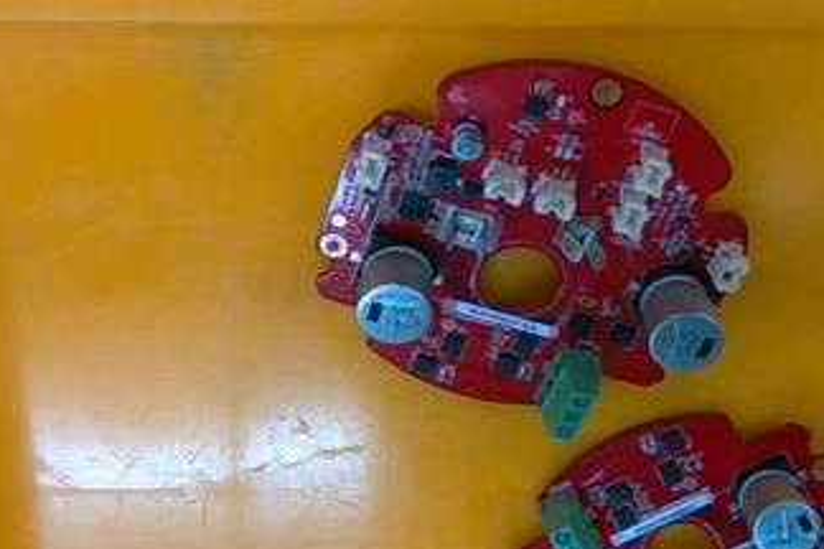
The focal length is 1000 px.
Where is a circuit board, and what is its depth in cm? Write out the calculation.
Position in the image: (611, 186)
Endpoints: (321, 232), (746, 232)
Span in pixels = 746 − 321 = 425 px
Physical span ≈ 9.4 cm
Depth = focal length × physical span / span in pixels = 1000 × 9.4 / 425 = 22.1 cm
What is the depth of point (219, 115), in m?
0.218
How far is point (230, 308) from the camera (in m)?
0.235
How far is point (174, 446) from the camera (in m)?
0.249
